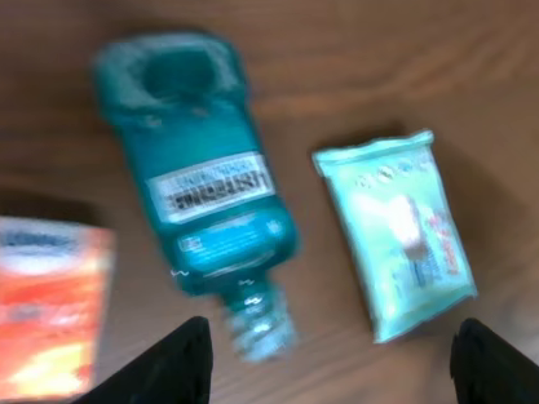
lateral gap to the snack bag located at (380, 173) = right 32 mm
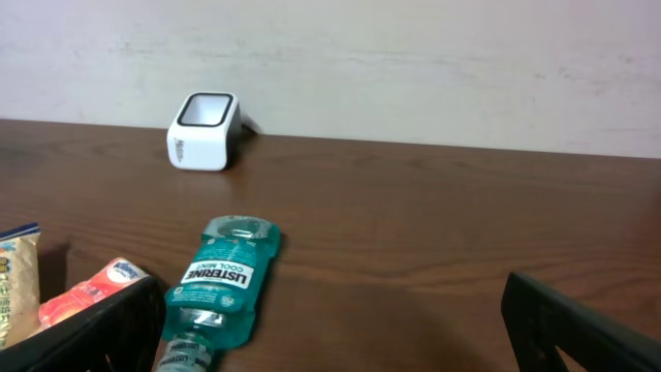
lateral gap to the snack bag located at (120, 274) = left 175 mm
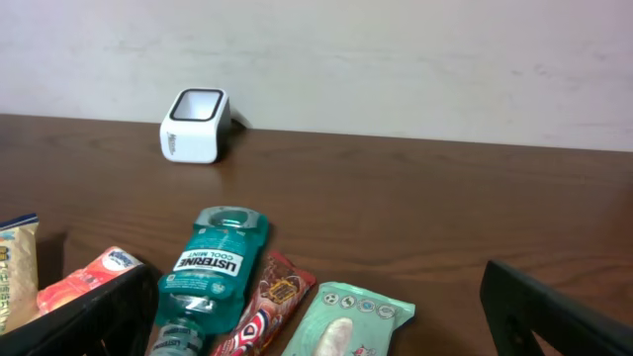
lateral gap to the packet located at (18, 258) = left 256 mm
